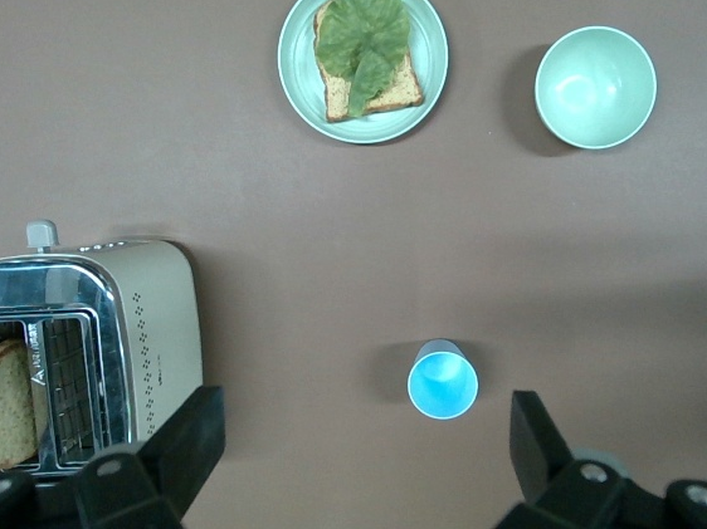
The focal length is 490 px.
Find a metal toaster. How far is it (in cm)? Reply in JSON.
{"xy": [102, 314], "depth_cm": 43.7}
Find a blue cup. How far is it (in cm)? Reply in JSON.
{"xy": [443, 383], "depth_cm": 59.8}
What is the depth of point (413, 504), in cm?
63.4
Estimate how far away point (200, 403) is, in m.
0.137
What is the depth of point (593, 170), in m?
0.602
